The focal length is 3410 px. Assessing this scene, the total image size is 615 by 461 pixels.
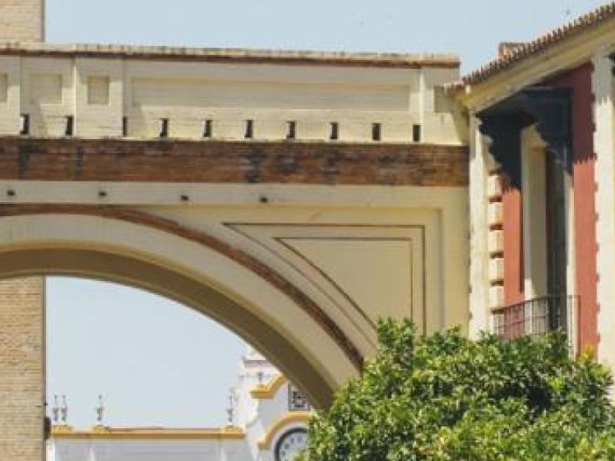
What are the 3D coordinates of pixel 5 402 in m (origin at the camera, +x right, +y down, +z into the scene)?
(-4.43, 2.52, 50.02)

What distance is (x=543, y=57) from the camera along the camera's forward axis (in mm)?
34210

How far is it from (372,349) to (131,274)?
276 centimetres

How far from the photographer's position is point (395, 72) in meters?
36.4

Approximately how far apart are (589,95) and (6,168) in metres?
6.27

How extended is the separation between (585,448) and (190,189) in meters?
11.2

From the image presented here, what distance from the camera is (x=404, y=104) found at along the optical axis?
36.4 meters

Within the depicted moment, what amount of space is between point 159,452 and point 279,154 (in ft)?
140

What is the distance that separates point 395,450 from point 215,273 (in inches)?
253

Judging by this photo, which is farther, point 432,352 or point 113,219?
point 113,219

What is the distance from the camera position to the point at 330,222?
3597 cm

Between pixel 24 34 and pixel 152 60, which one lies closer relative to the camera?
pixel 152 60

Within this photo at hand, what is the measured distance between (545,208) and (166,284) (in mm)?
4352

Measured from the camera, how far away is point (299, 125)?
3609 centimetres

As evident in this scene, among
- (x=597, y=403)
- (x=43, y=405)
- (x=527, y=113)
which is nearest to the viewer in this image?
(x=597, y=403)

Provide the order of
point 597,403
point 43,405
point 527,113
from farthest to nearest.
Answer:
point 43,405
point 527,113
point 597,403

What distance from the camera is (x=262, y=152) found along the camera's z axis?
35.8 metres

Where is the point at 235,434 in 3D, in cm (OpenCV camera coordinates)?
(-168, 475, 7951)

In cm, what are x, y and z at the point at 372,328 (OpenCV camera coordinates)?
(68, 103, 3597)

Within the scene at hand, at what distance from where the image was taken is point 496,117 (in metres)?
35.5

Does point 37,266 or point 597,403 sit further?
point 37,266

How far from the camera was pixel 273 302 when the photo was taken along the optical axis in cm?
3576

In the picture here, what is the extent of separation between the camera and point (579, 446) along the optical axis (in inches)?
1001
